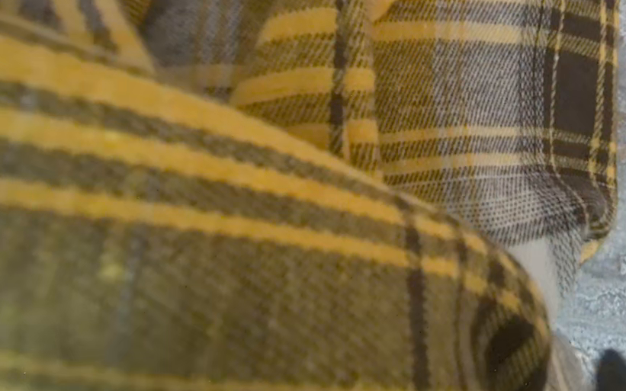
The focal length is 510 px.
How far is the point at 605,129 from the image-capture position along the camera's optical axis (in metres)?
0.16

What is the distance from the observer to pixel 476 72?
0.16 meters

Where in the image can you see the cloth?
[56, 157]

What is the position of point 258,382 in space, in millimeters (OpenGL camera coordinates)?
(-6, -22, -77)

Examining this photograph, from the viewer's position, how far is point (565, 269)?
0.17m

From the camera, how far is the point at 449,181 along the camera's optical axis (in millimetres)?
159

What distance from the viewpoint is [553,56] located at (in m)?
0.15

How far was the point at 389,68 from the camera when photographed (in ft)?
0.52

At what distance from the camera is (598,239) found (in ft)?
0.55

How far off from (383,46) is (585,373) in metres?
0.13

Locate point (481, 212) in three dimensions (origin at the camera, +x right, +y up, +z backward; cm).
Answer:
(5.3, -0.5, -15.8)

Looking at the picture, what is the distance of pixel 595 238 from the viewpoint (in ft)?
0.54
